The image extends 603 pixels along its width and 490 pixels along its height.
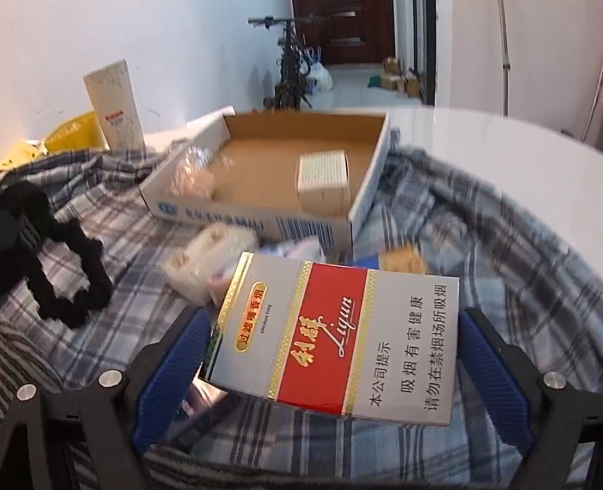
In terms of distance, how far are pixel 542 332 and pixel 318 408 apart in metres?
0.17

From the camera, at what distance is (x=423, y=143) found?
1.400ft

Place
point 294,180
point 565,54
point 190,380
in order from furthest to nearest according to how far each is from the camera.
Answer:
point 565,54 > point 294,180 > point 190,380

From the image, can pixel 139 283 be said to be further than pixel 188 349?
Yes

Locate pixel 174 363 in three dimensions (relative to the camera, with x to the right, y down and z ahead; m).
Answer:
(-0.037, 0.034, 0.087)

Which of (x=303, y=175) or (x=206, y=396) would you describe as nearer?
(x=206, y=396)

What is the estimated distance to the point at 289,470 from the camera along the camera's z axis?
14.9 centimetres

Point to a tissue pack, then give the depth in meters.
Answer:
[210,252], 0.259 meters

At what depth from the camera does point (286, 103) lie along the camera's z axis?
1.89 m

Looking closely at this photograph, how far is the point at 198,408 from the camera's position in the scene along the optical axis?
0.17 m

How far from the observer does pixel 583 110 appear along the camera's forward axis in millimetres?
1162

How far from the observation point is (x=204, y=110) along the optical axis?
1.66 metres

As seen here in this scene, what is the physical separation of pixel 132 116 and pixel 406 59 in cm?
325.5

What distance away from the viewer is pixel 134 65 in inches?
40.95

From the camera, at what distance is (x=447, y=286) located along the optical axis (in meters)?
0.11

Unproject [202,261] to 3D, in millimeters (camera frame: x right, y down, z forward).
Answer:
(-78, 14, 254)

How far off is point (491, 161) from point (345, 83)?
125.83 inches

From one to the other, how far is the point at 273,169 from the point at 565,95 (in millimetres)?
1658

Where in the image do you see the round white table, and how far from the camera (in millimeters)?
(574, 208), 280 millimeters
